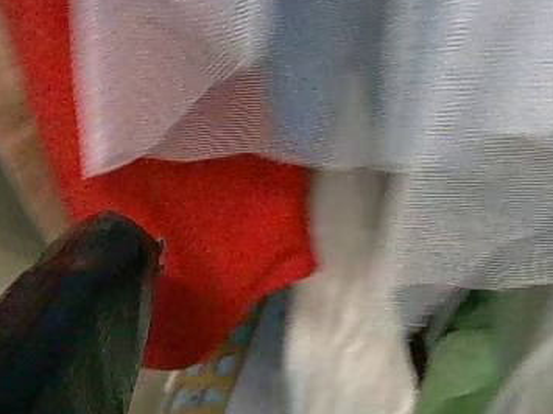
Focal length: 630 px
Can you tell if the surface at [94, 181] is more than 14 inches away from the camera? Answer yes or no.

No

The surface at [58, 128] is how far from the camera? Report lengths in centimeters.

13.2 centimeters

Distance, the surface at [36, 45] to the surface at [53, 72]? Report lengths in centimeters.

0.6 centimeters

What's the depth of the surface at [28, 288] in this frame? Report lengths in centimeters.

7.3 centimeters

